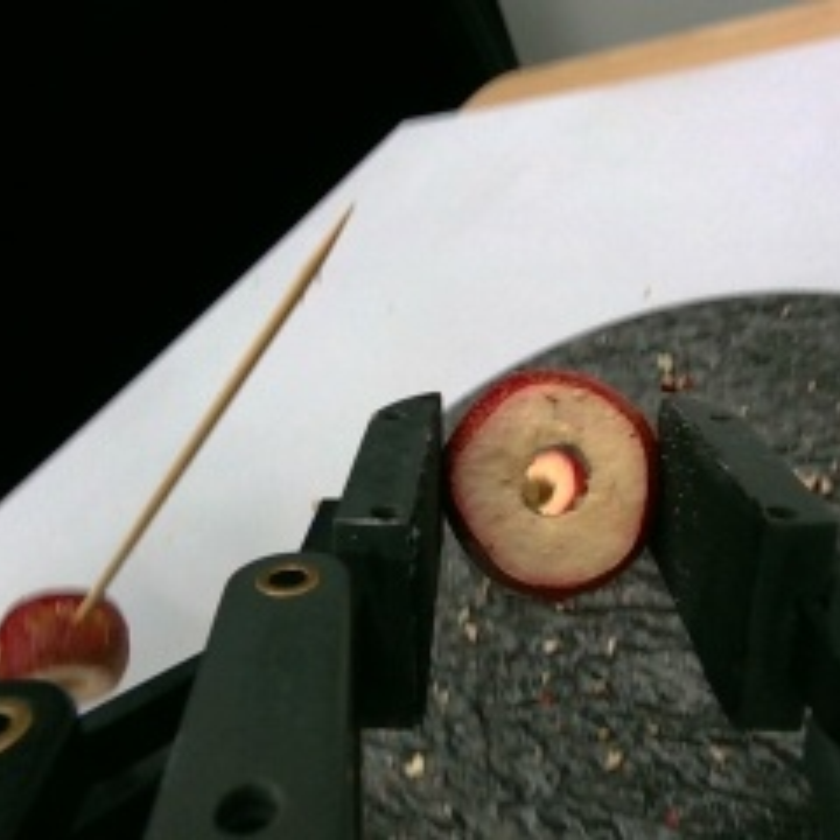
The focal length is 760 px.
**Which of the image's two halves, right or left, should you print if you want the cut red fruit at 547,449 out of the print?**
Left

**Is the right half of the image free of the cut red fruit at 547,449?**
No

